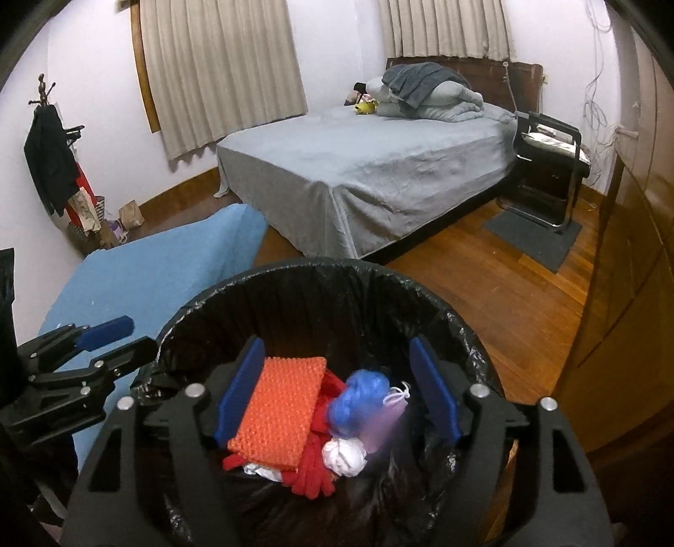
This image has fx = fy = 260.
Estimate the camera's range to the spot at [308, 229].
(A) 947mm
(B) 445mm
A
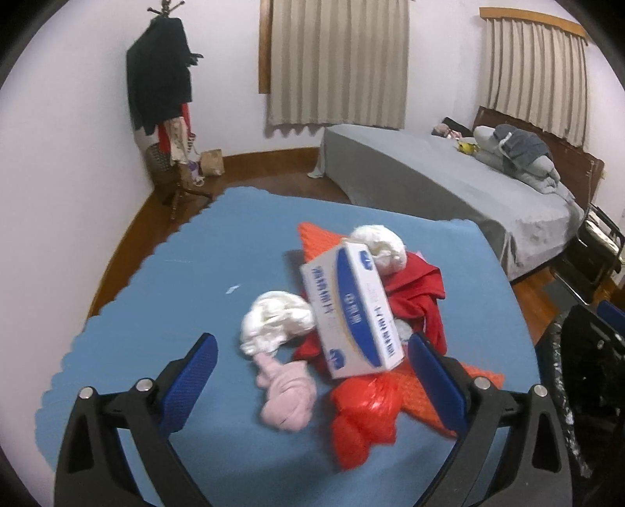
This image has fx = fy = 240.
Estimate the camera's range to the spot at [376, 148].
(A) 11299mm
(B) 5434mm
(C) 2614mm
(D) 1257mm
D
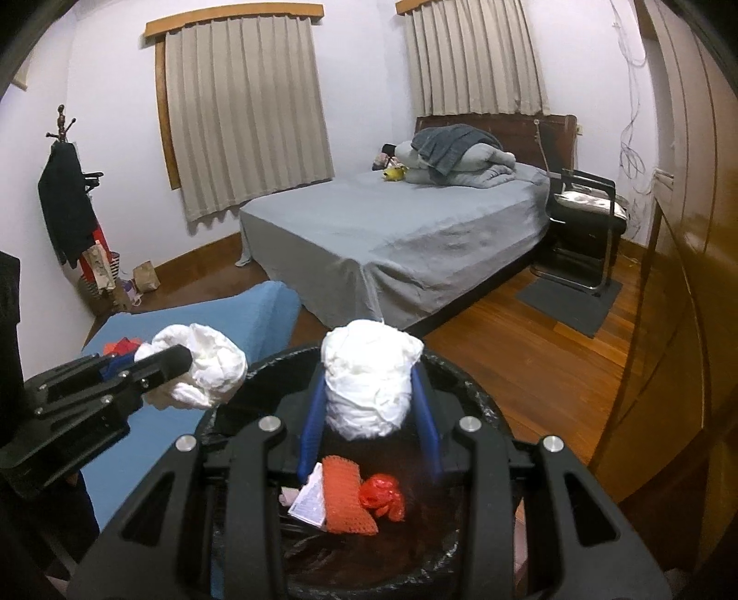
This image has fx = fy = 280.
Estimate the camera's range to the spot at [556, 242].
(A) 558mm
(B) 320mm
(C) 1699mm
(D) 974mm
C
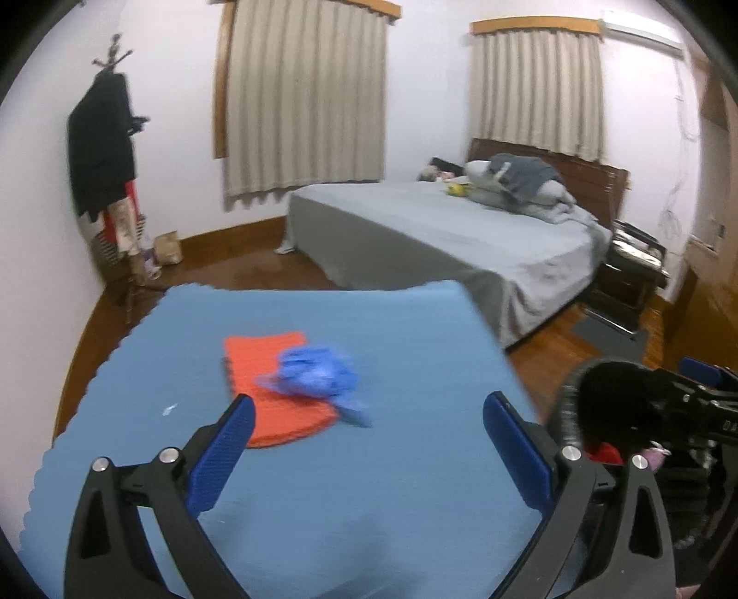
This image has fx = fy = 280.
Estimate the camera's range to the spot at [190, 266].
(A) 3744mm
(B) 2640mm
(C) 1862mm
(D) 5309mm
C
